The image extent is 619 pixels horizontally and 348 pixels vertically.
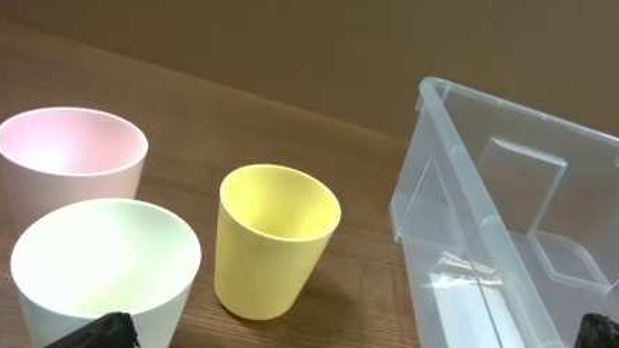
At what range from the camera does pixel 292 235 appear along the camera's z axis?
13.15 inches

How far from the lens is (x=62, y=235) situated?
23.4 centimetres

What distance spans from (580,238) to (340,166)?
288 millimetres

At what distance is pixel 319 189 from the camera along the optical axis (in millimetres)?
315

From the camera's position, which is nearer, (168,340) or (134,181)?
(168,340)

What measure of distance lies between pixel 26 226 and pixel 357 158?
349mm

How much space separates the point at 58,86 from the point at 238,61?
203mm

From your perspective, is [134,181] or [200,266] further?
[200,266]

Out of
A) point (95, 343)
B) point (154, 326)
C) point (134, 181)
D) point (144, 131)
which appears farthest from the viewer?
point (144, 131)

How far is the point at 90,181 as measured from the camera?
259 mm

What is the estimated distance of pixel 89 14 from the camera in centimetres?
58.3

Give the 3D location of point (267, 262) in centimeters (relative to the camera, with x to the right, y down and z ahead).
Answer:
(-2.4, 5.1, 26.7)

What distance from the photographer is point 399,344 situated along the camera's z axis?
1.057 feet

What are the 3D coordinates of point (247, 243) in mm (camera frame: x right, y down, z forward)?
(-34, 39, 263)

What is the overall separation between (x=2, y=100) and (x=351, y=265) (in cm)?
35.4

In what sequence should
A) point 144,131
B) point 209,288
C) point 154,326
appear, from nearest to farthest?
1. point 154,326
2. point 209,288
3. point 144,131

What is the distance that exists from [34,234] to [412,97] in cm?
48.6

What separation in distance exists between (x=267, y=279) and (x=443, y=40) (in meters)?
0.42

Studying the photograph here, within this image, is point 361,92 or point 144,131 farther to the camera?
point 361,92

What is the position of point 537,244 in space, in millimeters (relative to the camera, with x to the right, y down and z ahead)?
(251, 78, 479)

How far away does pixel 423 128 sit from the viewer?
395 millimetres

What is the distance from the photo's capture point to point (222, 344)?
28.8cm

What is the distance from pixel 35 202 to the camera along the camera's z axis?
26.3 centimetres
